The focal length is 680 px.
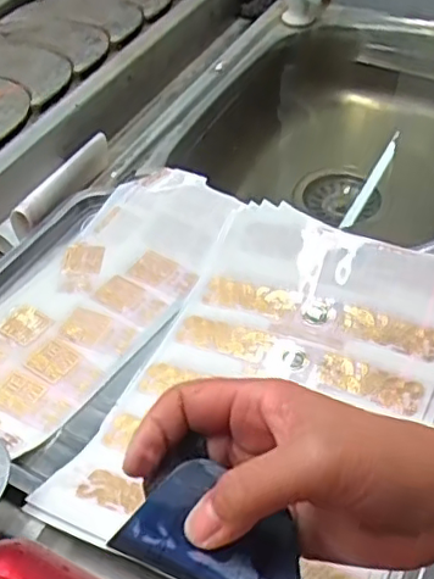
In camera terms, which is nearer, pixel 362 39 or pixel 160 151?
pixel 160 151

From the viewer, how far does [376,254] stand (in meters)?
0.526

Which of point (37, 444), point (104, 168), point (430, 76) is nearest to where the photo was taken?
point (37, 444)

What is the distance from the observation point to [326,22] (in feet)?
2.967

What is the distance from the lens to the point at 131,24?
853mm

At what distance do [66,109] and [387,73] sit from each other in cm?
43.7

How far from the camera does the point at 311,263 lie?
0.548 m

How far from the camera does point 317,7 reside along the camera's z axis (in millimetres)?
883

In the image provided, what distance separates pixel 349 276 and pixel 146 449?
282 millimetres

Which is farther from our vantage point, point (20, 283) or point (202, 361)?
point (20, 283)

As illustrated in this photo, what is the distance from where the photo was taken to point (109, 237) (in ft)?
1.913

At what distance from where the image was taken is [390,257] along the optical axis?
52.3cm

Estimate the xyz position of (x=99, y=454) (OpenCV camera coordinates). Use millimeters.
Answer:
(-74, 103, 418)

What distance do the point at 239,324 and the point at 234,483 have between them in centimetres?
26.1

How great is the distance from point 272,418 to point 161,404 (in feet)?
0.165

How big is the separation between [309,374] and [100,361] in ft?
0.483

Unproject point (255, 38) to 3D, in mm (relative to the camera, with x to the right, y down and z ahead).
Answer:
(45, -306, 874)

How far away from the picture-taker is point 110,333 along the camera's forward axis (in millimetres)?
506

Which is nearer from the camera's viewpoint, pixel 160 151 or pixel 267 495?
pixel 267 495

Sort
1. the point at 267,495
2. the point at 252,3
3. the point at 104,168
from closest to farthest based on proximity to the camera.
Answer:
the point at 267,495 → the point at 104,168 → the point at 252,3

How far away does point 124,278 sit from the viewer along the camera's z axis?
550 mm

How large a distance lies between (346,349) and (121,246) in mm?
210

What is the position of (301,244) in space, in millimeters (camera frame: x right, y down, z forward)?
(66, -35, 555)
